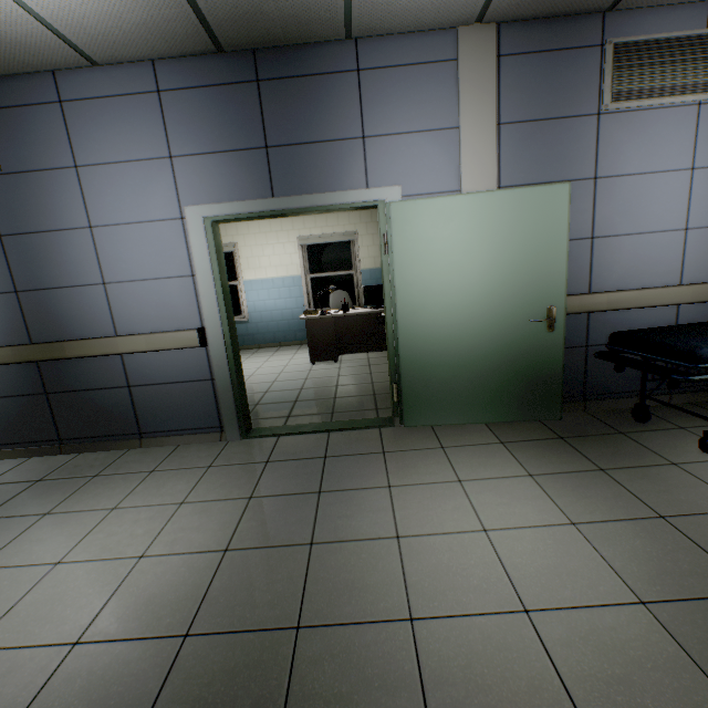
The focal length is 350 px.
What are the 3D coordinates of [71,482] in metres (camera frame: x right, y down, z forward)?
(-2.39, 1.09, 2.99)

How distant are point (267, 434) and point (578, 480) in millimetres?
2639

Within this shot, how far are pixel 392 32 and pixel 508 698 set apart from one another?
4.00 m

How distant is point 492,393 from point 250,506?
2.25 metres

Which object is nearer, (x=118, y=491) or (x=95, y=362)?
(x=118, y=491)

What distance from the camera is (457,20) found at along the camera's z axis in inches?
105

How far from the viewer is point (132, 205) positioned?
10.1 feet

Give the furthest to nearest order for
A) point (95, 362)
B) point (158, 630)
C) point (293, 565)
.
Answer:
point (95, 362), point (293, 565), point (158, 630)

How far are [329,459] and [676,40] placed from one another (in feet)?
14.2

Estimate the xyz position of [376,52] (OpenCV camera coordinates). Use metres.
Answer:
(0.18, -2.40, 2.82)

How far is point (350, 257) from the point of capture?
26.7ft

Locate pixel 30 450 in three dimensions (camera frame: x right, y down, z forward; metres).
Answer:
(-3.24, 0.97, 3.55)

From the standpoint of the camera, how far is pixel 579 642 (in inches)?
55.1

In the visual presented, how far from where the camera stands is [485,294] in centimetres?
306

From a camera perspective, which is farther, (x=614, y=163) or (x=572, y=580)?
(x=614, y=163)

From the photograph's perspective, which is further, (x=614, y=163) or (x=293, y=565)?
(x=614, y=163)

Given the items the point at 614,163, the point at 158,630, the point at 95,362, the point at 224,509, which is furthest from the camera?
the point at 95,362

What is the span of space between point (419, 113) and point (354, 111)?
0.54 metres

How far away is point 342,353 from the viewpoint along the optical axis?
6281 mm

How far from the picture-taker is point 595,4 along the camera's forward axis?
8.68 feet

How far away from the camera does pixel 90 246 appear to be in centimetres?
314

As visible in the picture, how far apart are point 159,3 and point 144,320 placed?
2.29 metres

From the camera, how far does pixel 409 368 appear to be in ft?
10.7
